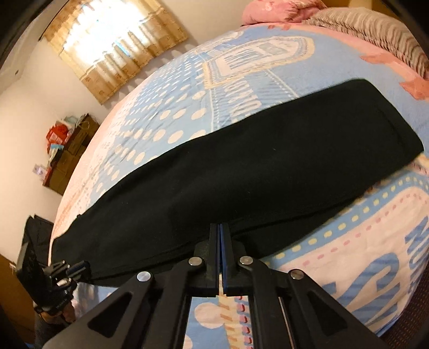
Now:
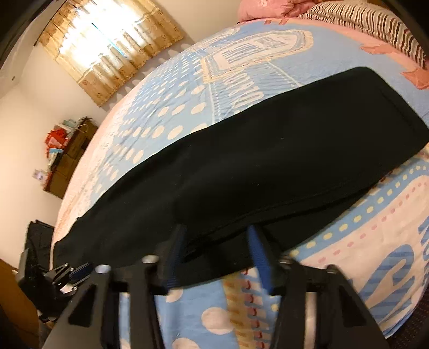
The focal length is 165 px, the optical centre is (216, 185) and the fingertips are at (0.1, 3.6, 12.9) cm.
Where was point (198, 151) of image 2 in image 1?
[196, 158]
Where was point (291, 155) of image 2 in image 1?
[281, 166]
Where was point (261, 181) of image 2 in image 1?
[254, 190]
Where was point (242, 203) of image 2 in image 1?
[235, 208]
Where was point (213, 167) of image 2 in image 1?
[210, 174]
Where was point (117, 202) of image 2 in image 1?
[116, 202]
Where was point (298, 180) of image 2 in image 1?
[287, 189]
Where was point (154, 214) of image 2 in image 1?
[154, 215]
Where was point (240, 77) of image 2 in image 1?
[240, 84]
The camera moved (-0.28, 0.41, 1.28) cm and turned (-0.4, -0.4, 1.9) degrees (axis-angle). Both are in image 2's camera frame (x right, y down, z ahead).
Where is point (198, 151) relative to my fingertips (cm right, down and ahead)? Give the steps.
Match in image 1: (196, 158)
Lens distortion: small
Corrected for the turn = (196, 158) rotated by (0.4, 0.4, -1.9) degrees = (196, 157)
Shift in y = 157 − 151 = 6 px, too small to triangulate
Depth by eye ≈ 16.9 cm
Right of the camera = (x − centre x) × depth ÷ focal length = (198 − 216) × 16.9 ÷ 165 = -1.8 cm
Down from the camera = (y − centre y) × depth ÷ focal length = (151 − 185) × 16.9 ÷ 165 = -3.5 cm
Offset = (right, down, depth) − fingertips = (-1.8, -3.5, 16.9) − (0.1, 3.6, 12.9) = (-1.9, -7.1, 4.0) cm
Would closing now pinch that exact spot? no
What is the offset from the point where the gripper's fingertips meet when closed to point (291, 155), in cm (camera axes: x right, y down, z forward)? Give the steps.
Match in image 1: (281, 166)
Lens distortion: small
Corrected for the turn = (281, 166) rotated by (0.4, 0.4, -1.9) degrees = (282, 163)
Shift in x = 282 − 291 = -9 px, too small to triangulate
Depth by eye ≈ 11.4 cm
Right of the camera ≈ 5.6 cm
Down from the camera ≈ -2.3 cm
Offset = (right, down, depth) − fingertips = (5.6, -2.3, 11.4) − (0.1, 3.6, 12.9) = (5.5, -5.9, -1.5) cm
Would closing now pinch that exact spot? no
